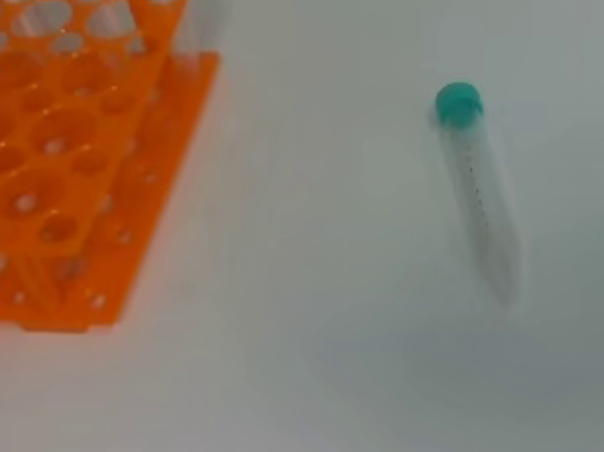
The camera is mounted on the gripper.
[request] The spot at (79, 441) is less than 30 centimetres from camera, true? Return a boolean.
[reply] False
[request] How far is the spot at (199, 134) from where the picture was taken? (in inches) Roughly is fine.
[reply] 22 inches or so.
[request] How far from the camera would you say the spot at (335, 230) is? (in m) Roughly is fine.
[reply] It's 0.51 metres away.
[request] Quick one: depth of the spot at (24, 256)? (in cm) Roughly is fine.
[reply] Approximately 47 centimetres.
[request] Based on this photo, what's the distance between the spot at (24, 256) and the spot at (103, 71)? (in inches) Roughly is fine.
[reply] Best guess: 4 inches.
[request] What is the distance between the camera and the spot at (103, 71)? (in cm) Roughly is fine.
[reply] Approximately 54 centimetres.
